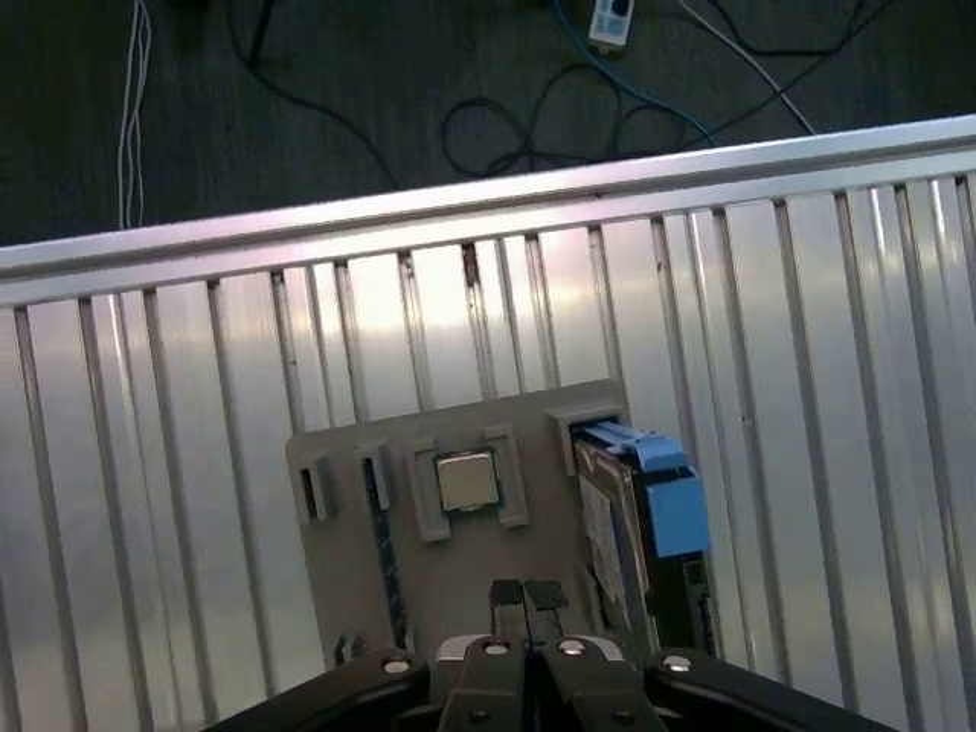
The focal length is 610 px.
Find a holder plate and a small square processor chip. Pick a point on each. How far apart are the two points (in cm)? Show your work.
Holder plate: pixel (349, 549), depth ≈ 36.4 cm
Small square processor chip: pixel (465, 482), depth ≈ 35.3 cm
Difference in the image plane ≈ 8.2 cm
Depth difference = 36.4 - 35.3 = 1.1 cm
Distance = sqrt(difference in the image plane^2 + depth difference^2) = sqrt(8.2^2 + 1.1^2) = 8.3 cm
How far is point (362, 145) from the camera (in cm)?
120.7
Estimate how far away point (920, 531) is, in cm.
38.1
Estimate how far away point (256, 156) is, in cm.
120.4
